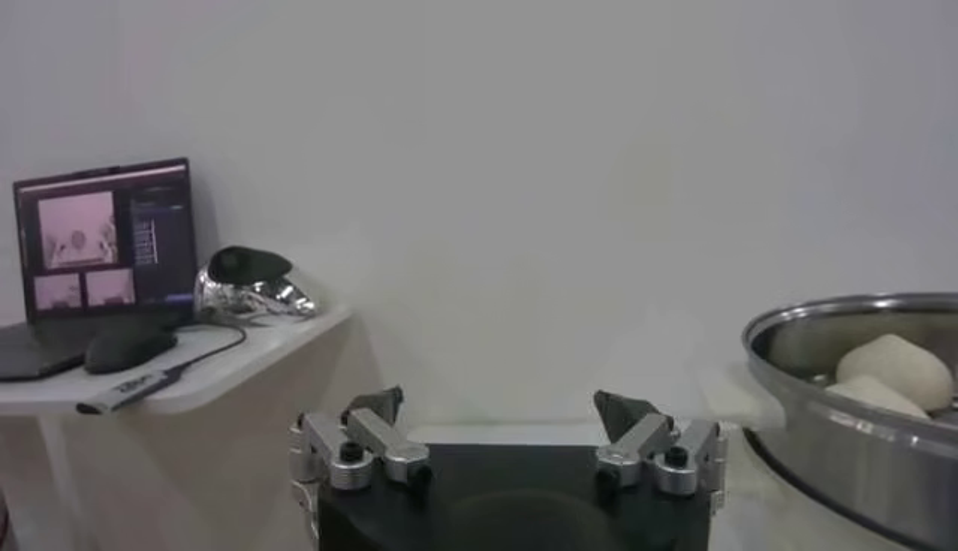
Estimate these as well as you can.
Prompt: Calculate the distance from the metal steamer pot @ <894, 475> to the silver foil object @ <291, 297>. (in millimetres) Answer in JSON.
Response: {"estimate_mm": 670}

